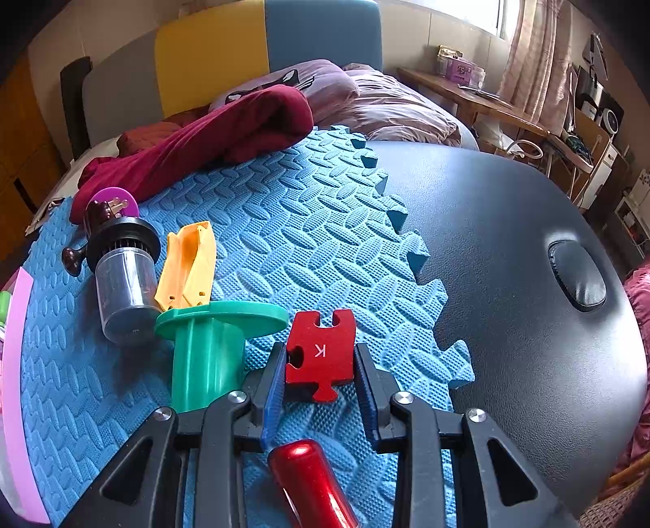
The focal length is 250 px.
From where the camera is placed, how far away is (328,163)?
23.3 cm

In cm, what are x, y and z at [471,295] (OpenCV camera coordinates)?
(10.8, 0.9, 15.3)

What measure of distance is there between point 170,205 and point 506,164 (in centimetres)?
49.6

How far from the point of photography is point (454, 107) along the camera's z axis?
553mm

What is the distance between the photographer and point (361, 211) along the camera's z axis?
0.19m

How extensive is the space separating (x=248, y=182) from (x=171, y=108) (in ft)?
2.39

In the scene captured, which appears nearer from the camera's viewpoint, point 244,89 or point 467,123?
point 244,89

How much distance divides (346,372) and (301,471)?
1.94 inches

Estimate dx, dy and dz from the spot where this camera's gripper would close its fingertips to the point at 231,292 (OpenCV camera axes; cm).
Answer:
(-5.6, -3.1, 2.1)

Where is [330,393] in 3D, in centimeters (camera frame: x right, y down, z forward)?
(0.5, 4.9, 10.4)

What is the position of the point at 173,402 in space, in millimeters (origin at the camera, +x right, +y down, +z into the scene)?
(-64, 52, 87)

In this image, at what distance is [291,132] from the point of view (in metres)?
0.21

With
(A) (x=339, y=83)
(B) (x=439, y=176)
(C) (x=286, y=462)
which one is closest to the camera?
(C) (x=286, y=462)

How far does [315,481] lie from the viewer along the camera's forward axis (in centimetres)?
7.5

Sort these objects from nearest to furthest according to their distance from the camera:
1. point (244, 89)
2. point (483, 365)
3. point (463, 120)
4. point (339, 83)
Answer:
point (483, 365) → point (339, 83) → point (244, 89) → point (463, 120)

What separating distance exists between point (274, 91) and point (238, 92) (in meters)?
0.51

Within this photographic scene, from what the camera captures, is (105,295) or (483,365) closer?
(105,295)

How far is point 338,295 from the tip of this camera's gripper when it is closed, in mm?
36

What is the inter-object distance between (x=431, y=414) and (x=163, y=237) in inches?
8.57

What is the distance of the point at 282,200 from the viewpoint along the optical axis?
198 mm

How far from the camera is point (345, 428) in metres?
0.11

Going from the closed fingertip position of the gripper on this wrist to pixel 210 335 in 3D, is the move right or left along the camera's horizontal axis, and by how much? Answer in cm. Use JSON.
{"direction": "left", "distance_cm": 4.8}

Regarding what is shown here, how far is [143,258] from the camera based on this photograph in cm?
12.2

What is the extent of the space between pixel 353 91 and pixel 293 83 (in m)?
0.20

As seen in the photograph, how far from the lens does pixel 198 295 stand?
0.13 m

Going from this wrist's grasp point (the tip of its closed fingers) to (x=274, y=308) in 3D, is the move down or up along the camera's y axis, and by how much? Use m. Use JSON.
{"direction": "up", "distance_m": 0.026}

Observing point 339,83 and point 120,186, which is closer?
point 120,186
